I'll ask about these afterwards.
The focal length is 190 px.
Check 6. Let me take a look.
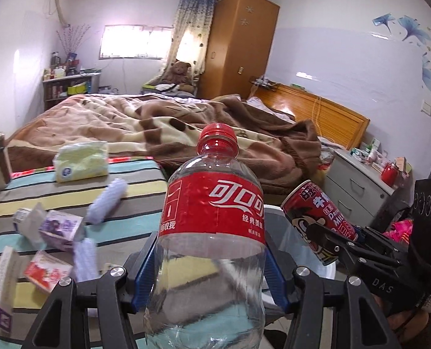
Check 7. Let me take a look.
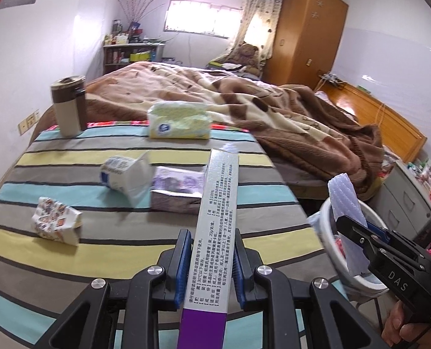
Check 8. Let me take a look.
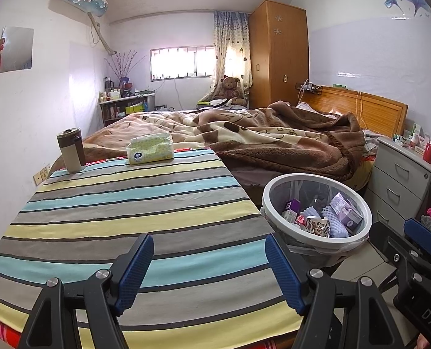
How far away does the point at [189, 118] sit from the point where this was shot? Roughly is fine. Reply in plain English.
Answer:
1295 millimeters.
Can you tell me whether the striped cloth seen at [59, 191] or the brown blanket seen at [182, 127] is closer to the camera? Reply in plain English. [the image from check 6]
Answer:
The striped cloth, it seems.
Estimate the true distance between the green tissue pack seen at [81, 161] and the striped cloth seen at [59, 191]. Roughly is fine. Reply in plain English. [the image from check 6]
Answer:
The distance is about 88 millimeters.
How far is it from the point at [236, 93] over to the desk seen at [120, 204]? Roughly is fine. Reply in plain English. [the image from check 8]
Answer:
Around 2524 millimeters.
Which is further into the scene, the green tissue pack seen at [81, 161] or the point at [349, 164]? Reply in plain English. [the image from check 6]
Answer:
The more distant is the point at [349, 164].
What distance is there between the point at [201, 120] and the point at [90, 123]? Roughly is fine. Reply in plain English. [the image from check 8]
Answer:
Close to 1684 millimeters.
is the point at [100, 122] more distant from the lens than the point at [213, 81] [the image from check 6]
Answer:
no
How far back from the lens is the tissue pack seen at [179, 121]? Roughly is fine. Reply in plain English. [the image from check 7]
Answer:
Roughly 393 millimeters from the viewpoint.
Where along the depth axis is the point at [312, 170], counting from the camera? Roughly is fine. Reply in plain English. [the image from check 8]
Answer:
Maybe 697 millimeters.
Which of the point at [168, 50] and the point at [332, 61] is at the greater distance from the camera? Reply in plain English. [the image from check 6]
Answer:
That's the point at [168, 50].
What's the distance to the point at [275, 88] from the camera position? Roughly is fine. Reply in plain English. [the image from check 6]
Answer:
It's roughly 1768 millimeters from the lens.
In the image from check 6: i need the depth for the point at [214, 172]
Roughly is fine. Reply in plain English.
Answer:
Roughly 107 millimeters from the viewpoint.
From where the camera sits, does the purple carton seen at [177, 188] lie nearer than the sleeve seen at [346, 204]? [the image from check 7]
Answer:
no
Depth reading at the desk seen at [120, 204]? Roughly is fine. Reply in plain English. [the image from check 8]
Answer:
The camera is 336 millimeters from the desk seen at [120, 204].
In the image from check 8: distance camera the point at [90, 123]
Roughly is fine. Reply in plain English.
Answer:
1873 millimeters.
